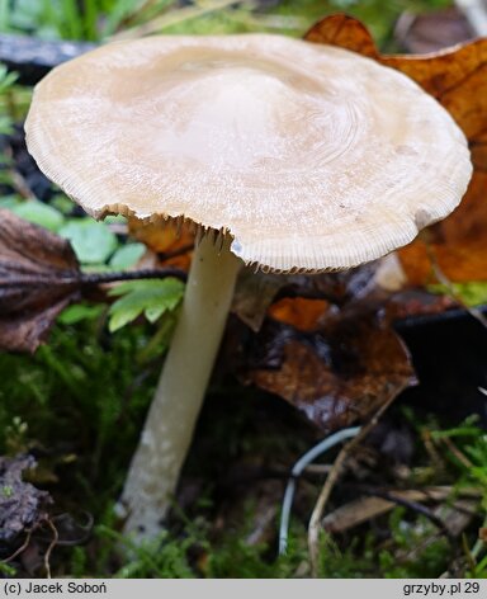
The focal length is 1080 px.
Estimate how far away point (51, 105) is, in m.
0.194
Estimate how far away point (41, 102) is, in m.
0.195
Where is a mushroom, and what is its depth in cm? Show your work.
Position in the image: (242, 183)
Opposite edges: (124, 487), (372, 61)
Span in the image = √((372 - 124)² + (487 - 61)²) = 493 px
True span ≈ 8.8 cm
Depth = focal length × true span / span in the image = 1080 × 8.8 / 493 = 19.3 cm
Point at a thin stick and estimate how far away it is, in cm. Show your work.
Position in the image: (331, 484)
Opposite edges: (311, 572), (393, 395)
Span in the image = √((393 - 311)² + (572 - 395)²) = 195 px
True span ≈ 4.0 cm
Depth = focal length × true span / span in the image = 1080 × 4.0 / 195 = 22.2 cm
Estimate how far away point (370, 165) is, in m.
0.190
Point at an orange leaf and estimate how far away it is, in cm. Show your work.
Position in the image: (165, 241)
Opposite edges: (128, 220), (190, 255)
Span in the image = √((190 - 128)² + (255 - 220)²) = 71 px
True span ≈ 1.6 cm
Depth = focal length × true span / span in the image = 1080 × 1.6 / 71 = 24.3 cm
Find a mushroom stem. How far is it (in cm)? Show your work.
Position in the image: (180, 387)
Opposite edges: (137, 537), (226, 237)
Span in the image = √((226 - 137)² + (537 - 237)²) = 313 px
True span ≈ 6.4 cm
Depth = focal length × true span / span in the image = 1080 × 6.4 / 313 = 22.1 cm
